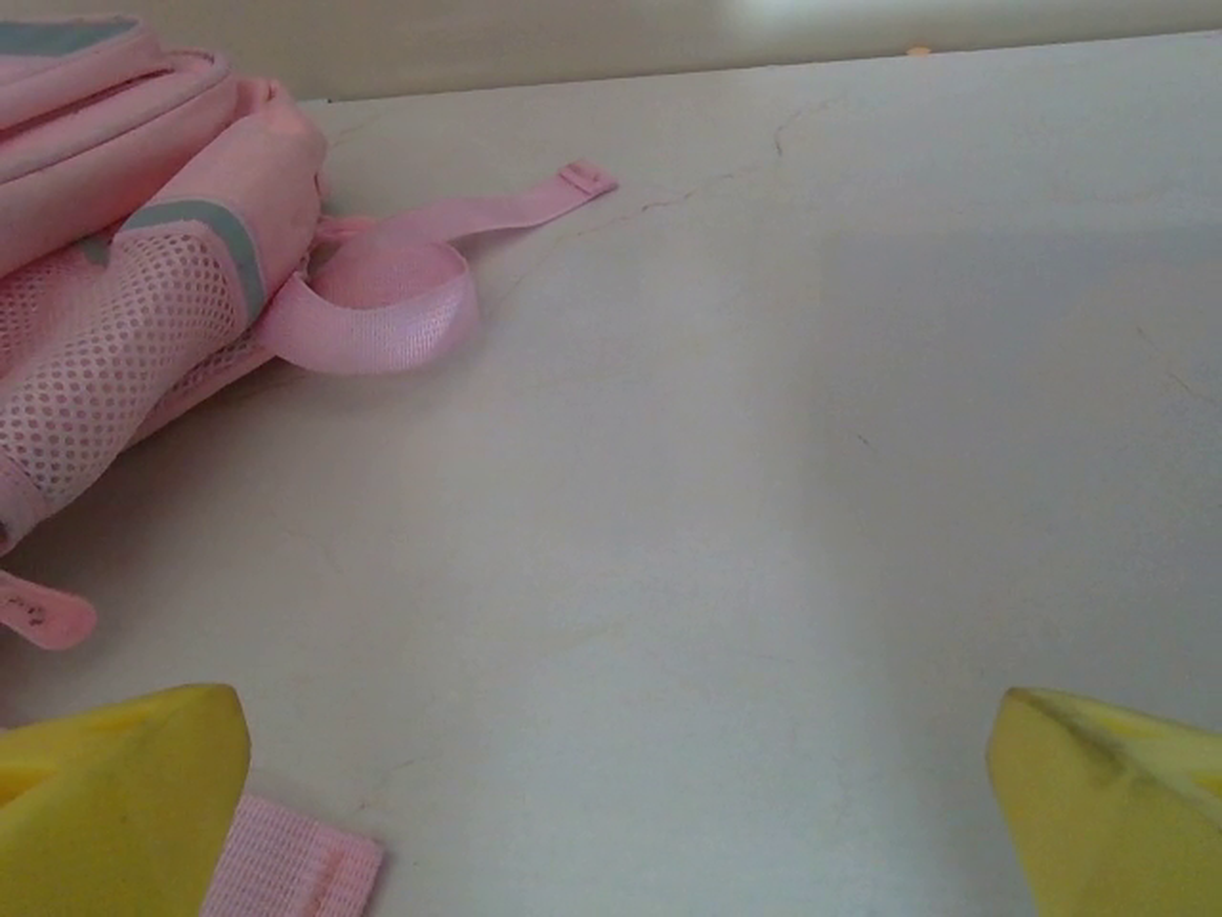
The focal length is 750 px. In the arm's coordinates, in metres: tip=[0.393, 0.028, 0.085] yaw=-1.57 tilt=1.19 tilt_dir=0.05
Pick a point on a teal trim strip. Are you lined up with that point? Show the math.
Teal trim strip: at (218, 218)
Going straight down, the gripper lands at: (662, 865)
Gap right in the picture ≈ -0.116 m
Gap up in the picture ≈ 0.154 m
Picture right, in the arm's axes = (cos(yaw), sin(yaw)) = (cos(-1.57), sin(-1.57)) = (0.001, -1.000)
Picture up, in the arm's axes = (-sin(yaw), cos(yaw)) = (1.000, 0.001)
Move = gap right × picture right + gap up × picture up = -0.116 × (0.001, -1.000) + 0.154 × (1.000, 0.001) = (0.154, 0.116) m
Target = tip + move = (0.393, 0.028) + (0.154, 0.116) = (0.547, 0.144) m
Distance to move = √(0.154² + 0.116²) = 0.193 m
Lined up (within 0.02 m)? 0.193 ≥ 0.02, so no
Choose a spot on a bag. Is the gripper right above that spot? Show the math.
Bag: at (163, 224)
Going straight down, the gripper lands at: (662, 865)
Gap right in the picture ≈ -0.128 m
Gap up in the picture ≈ 0.148 m
Picture right, in the arm's axes = (cos(yaw), sin(yaw)) = (cos(-1.57), sin(-1.57)) = (0.001, -1.000)
Picture up, in the arm's axes = (-sin(yaw), cos(yaw)) = (1.000, 0.001)
Move = gap right × picture right + gap up × picture up = -0.128 × (0.001, -1.000) + 0.148 × (1.000, 0.001) = (0.148, 0.128) m
Target = tip + move = (0.393, 0.028) + (0.148, 0.128) = (0.541, 0.156) m
Distance to move = √(0.148² + 0.128²) = 0.196 m
Lined up (within 0.02 m)? 0.196 ≥ 0.02, so no
